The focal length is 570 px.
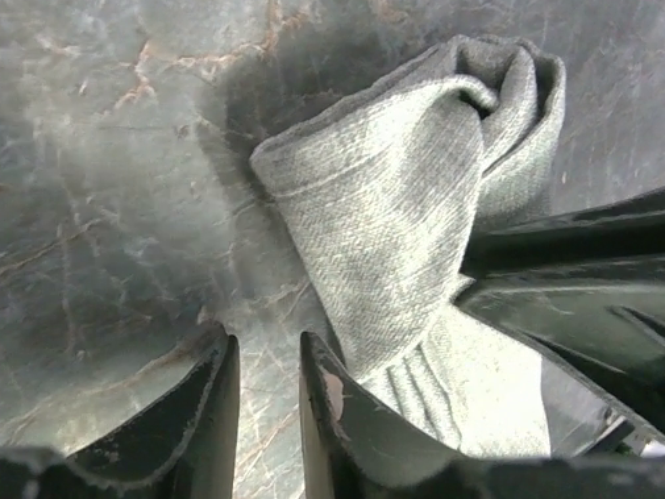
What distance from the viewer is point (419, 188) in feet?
0.43

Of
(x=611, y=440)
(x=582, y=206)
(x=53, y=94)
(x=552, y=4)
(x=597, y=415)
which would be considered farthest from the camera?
(x=611, y=440)

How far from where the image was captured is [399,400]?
0.20 meters

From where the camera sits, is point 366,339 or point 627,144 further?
point 627,144

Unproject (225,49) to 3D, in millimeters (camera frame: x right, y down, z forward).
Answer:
(-22, -41, 117)

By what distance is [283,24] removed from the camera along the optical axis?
124mm

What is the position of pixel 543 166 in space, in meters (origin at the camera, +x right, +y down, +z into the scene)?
(0.057, -0.022, 0.163)

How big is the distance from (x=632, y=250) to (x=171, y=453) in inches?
5.17

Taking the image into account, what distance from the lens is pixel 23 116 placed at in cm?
9.4

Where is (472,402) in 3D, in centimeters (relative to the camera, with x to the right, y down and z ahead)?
(5.3, 5.9, 22.2)

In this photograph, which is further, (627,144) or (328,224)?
(627,144)

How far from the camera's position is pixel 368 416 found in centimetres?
9.1

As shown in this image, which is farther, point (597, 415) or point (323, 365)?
point (597, 415)

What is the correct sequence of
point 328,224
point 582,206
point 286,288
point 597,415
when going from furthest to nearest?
point 597,415
point 582,206
point 286,288
point 328,224

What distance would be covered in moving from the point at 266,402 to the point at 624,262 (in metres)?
0.10

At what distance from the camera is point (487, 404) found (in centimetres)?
23.1

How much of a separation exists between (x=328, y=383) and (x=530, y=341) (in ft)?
0.24

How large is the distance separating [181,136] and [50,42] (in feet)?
0.10

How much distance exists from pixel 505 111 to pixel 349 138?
0.04 meters

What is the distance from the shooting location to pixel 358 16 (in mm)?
137

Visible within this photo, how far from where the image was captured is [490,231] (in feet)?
0.52

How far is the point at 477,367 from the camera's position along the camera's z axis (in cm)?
21.5

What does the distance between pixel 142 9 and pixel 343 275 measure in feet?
0.24
